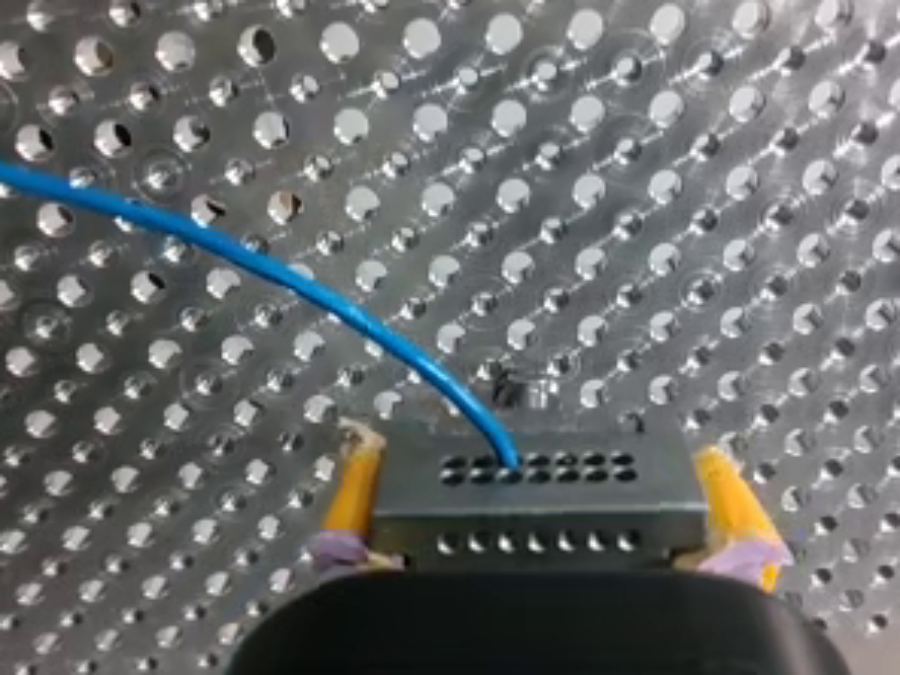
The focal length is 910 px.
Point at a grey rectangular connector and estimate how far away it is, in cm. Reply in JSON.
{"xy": [551, 530], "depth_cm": 11.3}
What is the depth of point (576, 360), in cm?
26.0
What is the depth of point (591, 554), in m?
0.12
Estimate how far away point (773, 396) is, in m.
0.27
